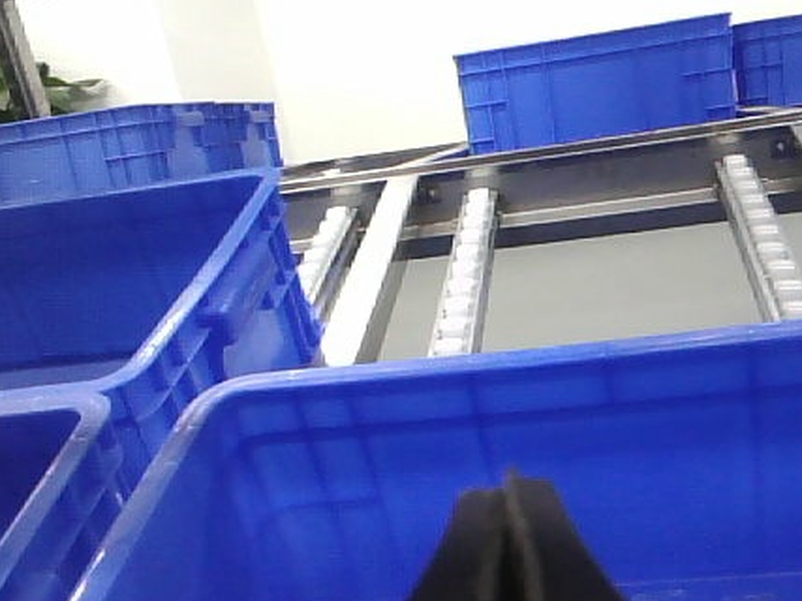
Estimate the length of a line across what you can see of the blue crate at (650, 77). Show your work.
Real size ≈ 42.5 cm
Edges: (464, 105), (731, 65)
Size in the image = sqrt((731 - 464)^2 + (105 - 65)^2) = 270 px
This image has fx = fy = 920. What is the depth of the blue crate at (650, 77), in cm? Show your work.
Distance from the camera = focal length * real size / size in the image = 920 * 42.5 / 270 = 144.8 cm
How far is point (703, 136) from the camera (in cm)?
111.0
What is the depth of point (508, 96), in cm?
148.9
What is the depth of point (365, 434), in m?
0.491
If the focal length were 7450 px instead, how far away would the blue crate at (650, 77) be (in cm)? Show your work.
Distance from the camera = focal length * real size / size in the image = 7450 * 42.5 / 270 = 1172.7 cm
